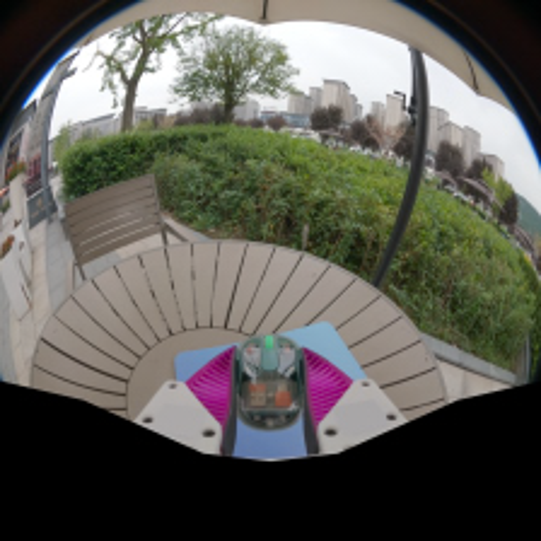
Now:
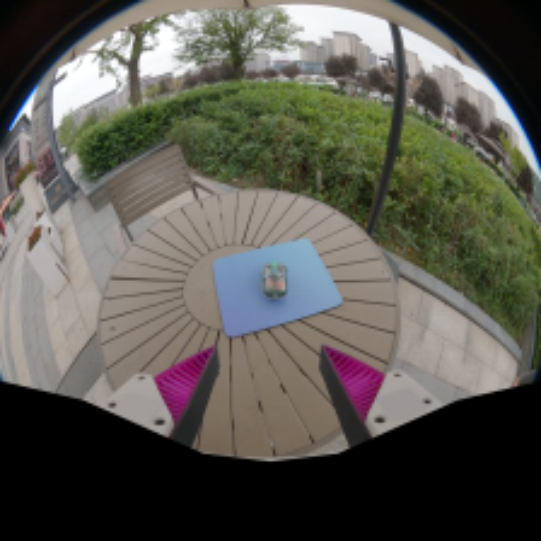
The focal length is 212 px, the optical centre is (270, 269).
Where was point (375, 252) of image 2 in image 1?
[414, 333]
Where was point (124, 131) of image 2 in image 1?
[107, 157]
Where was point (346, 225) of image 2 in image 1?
[374, 298]
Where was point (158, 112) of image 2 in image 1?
[143, 143]
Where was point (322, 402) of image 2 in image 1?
out of view
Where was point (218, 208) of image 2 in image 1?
[190, 263]
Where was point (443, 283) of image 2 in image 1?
[437, 340]
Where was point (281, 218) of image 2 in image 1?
[283, 286]
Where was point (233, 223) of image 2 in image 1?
[209, 289]
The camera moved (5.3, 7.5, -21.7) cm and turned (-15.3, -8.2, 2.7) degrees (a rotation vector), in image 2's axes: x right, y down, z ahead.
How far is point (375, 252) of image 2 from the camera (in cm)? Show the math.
Same point in image 1: (414, 333)
Lens distortion: too large to triangulate
Depth by eye ≈ 53.3 cm
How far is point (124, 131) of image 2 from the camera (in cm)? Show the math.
Same point in image 1: (107, 157)
Lens distortion: too large to triangulate
Depth by eye ≈ 198.2 cm
